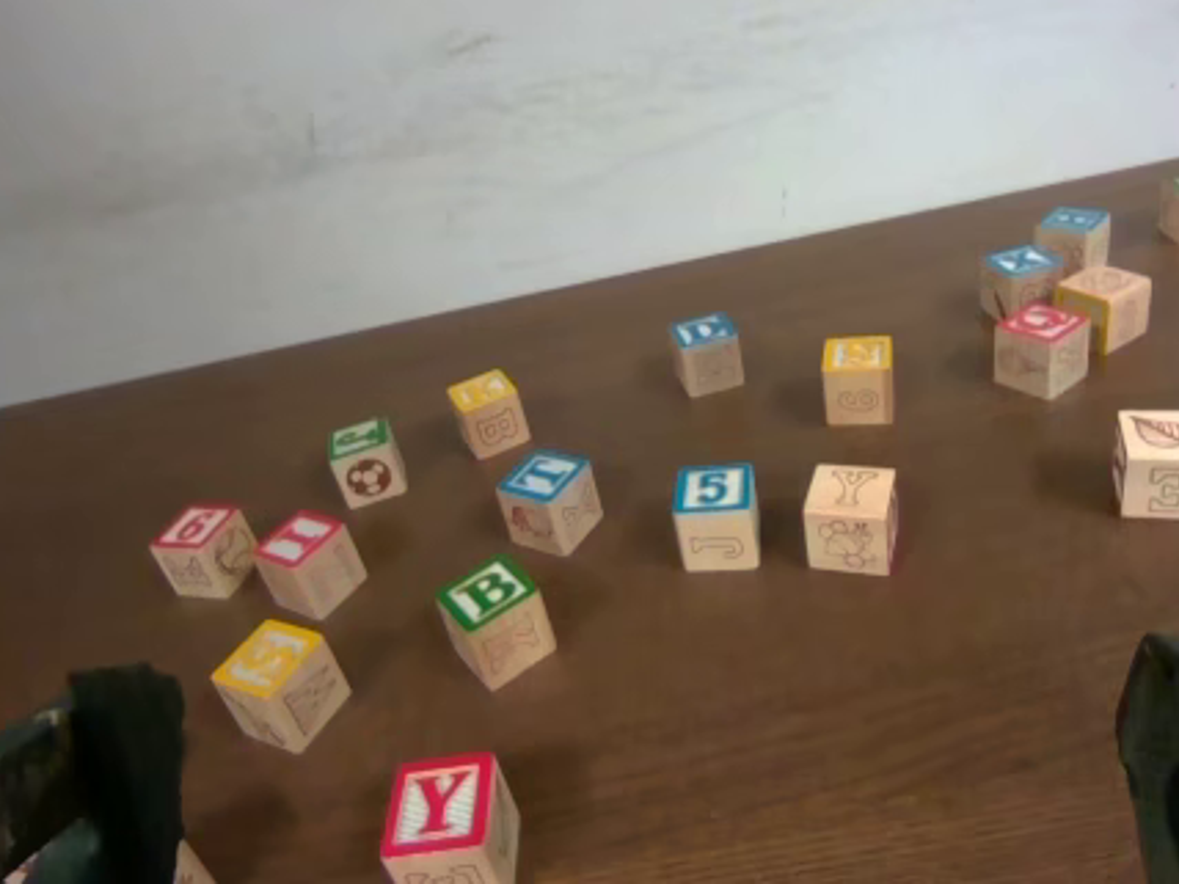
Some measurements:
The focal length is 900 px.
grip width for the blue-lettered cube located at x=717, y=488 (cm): 3.1
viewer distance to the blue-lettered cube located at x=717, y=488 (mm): 350
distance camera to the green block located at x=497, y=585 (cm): 32.5
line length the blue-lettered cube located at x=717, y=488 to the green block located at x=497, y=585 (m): 0.092
